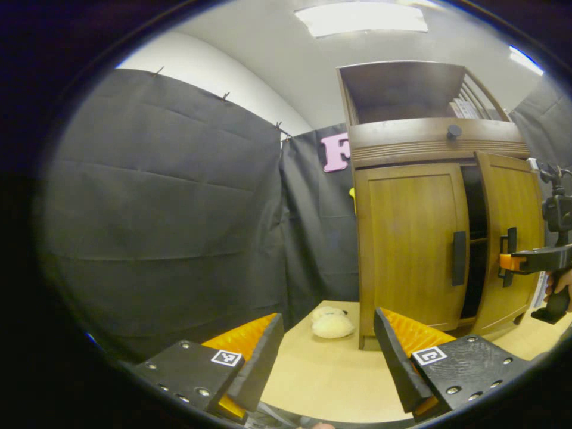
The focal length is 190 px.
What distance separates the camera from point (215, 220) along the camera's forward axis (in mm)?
980

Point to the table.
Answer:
(322, 381)

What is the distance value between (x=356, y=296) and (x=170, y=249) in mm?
1120

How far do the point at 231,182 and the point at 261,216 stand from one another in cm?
31.3

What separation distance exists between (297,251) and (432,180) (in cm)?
104.5

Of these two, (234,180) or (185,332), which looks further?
(234,180)

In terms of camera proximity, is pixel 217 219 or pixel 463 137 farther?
pixel 217 219

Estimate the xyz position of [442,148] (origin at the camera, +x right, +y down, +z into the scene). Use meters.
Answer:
(0.385, -0.199, 0.336)

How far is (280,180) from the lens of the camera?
139.1cm

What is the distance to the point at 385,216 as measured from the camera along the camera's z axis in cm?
40.3

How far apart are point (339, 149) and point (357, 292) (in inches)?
43.74

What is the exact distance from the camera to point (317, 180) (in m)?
1.252

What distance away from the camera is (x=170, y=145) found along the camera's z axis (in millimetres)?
790

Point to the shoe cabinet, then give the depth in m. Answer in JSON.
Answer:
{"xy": [442, 140], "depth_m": 0.334}

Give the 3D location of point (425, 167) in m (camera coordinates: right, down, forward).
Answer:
(0.330, -0.135, 0.357)

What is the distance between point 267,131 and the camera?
137.2 cm

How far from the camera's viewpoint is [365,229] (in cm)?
42.4

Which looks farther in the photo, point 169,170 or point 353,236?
point 353,236

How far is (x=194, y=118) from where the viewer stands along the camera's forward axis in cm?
88.6
